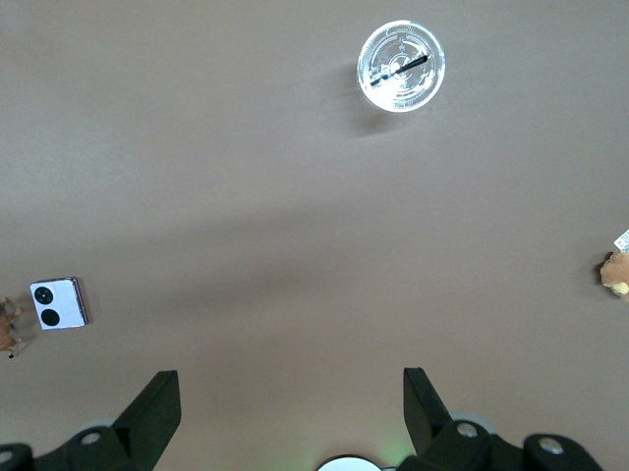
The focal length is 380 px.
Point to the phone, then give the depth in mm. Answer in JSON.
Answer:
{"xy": [59, 304], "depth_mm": 632}

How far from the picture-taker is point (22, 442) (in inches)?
28.19

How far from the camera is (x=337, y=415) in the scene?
0.68 meters

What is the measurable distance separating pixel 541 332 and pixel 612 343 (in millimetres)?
124

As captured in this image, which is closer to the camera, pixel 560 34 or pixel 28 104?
pixel 560 34

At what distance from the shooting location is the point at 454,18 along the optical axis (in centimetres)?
53.6

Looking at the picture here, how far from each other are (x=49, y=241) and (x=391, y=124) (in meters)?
0.59

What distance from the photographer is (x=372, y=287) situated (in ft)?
2.06

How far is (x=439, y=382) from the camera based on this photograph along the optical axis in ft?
2.17

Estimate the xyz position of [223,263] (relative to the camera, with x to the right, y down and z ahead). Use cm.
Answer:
(-15.3, 4.4, 62.7)

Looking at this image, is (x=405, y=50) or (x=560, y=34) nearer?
(x=405, y=50)

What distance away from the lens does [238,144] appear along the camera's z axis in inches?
23.01

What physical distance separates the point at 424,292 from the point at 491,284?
4.37 inches

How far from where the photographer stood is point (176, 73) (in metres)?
0.56

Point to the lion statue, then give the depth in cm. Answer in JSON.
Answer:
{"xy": [10, 329], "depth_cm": 65.6}

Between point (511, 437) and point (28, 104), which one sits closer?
point (28, 104)

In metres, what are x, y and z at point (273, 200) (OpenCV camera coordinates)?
(-0.068, -0.058, 0.602)

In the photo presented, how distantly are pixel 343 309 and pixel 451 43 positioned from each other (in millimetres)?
438

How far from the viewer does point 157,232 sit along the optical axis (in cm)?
61.8
